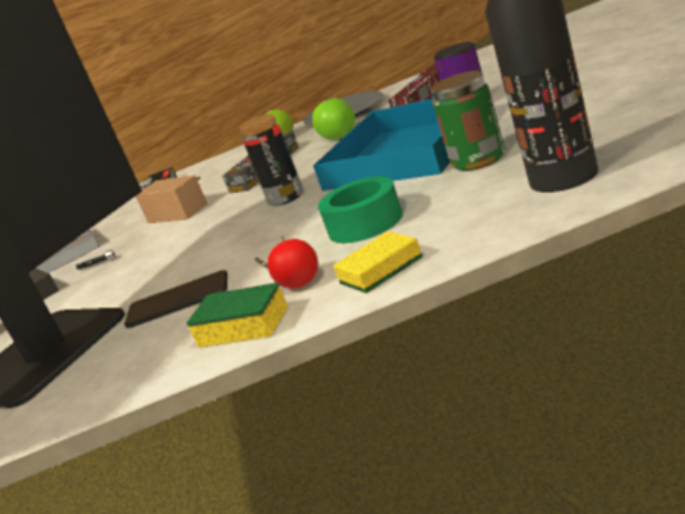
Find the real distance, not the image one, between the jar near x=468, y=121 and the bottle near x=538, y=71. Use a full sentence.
The straight-line distance between the jar near x=468, y=121 and the bottle near x=538, y=71 is 7.8 in.
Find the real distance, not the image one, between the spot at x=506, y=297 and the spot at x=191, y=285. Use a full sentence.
The straight-line distance between the spot at x=506, y=297 and the spot at x=191, y=285 is 59.0 in.
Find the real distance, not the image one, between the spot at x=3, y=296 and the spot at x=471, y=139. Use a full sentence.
The straight-line distance between the spot at x=3, y=296 and the spot at x=471, y=139 is 26.5 in.
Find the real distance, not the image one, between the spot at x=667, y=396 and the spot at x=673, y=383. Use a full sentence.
The straight-line distance between the spot at x=667, y=396 and the spot at x=673, y=383 is 2.0 in.
